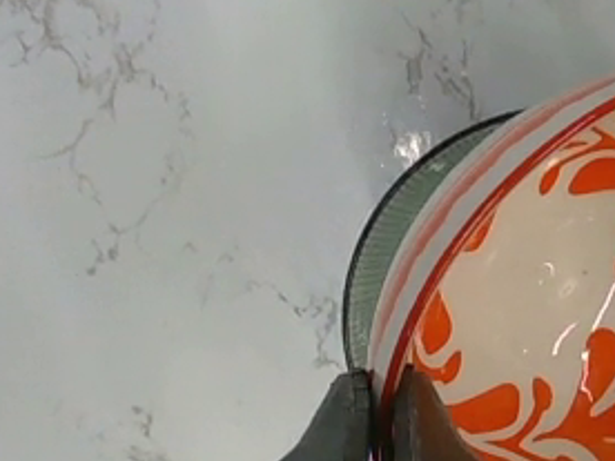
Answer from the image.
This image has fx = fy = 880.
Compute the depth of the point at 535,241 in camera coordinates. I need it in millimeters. Around 178 mm
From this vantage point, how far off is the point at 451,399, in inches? Around 7.1 in
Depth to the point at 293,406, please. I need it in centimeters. Around 30.0 cm
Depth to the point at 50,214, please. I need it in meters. Around 0.308 m
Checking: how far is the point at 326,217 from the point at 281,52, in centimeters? Around 5.4 cm
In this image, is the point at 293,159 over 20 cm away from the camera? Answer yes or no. Yes
